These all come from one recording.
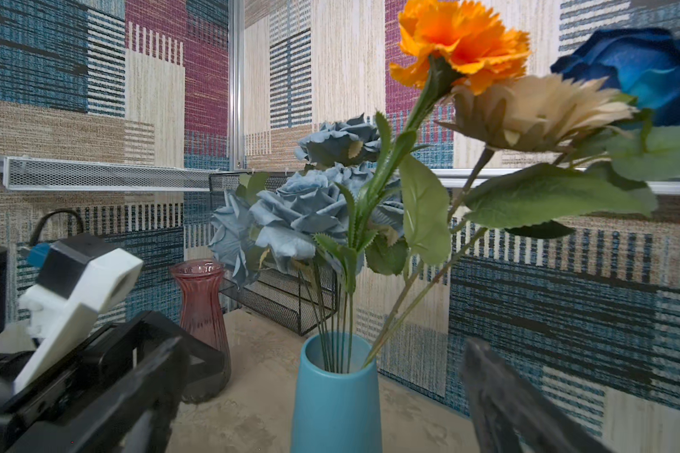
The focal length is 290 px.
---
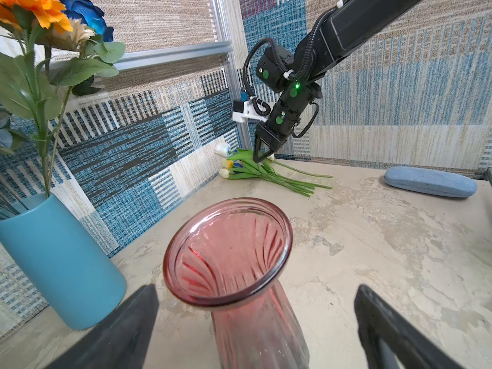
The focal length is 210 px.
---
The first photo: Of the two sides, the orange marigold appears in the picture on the right.
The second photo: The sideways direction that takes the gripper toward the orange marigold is left.
